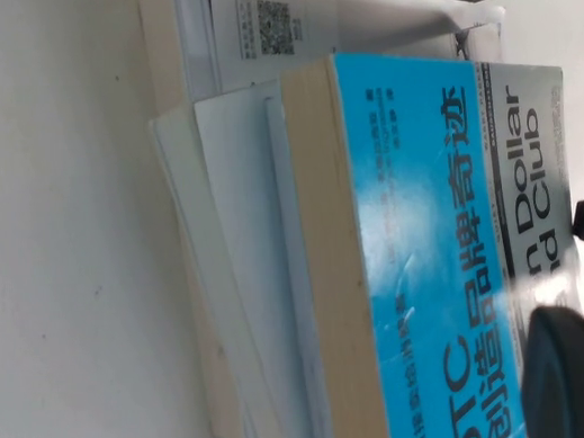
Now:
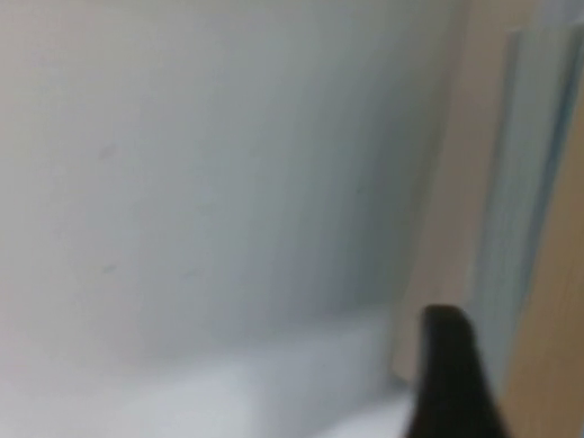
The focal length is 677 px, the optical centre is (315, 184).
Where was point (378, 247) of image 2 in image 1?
[141, 331]
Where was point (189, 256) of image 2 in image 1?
out of view
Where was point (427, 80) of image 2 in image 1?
[136, 170]
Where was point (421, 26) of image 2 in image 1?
[111, 127]
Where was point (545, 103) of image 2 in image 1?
[203, 163]
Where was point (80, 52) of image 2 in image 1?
out of view
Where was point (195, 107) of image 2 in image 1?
out of view
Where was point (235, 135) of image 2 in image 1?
out of view
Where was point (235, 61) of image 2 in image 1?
out of view
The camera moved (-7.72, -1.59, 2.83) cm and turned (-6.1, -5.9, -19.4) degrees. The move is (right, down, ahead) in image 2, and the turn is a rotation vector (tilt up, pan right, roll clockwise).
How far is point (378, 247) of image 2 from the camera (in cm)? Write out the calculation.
In image 1: (141, 331)
Lens distortion: small
Corrected for the turn = (141, 331) rotated by (6.1, 5.9, 19.4) degrees = (189, 204)
Disparity in x = 189 - 378 = -189 px
Pixels from centre = 189 - 315 = -126 px
Depth = (focal length * move right - pixels from centre * move ahead) / disparity = (677 * (-7.72) - (-126) * 2.83) / (-189) = (-5226.44 - (-356.58)) / (-189) = -4869.86 / (-189) = 25.8 cm
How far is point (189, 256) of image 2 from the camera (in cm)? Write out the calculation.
In image 1: out of view, so can't triangulate
Depth ≈ 19.9 cm
